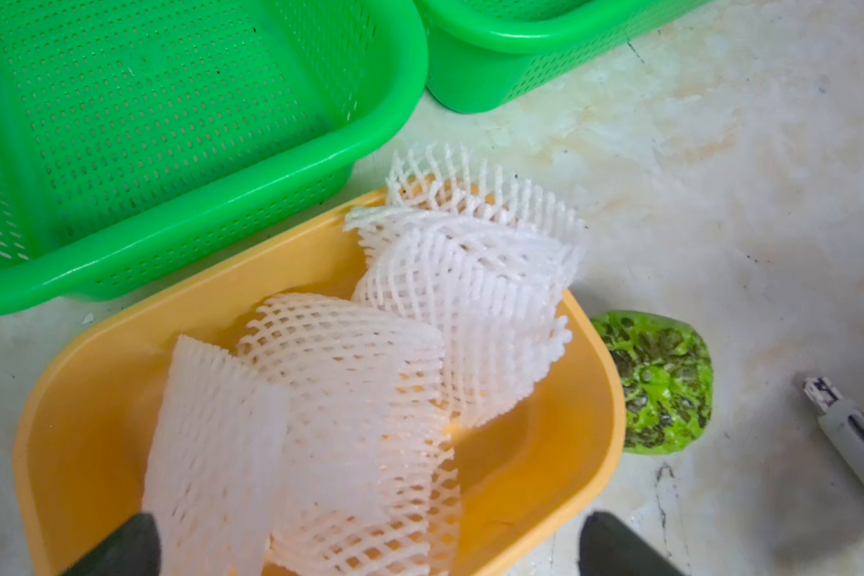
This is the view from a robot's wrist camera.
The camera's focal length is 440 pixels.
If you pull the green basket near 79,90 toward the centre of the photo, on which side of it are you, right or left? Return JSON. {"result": "right"}
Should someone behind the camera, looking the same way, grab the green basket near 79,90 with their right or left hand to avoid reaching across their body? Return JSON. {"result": "left"}
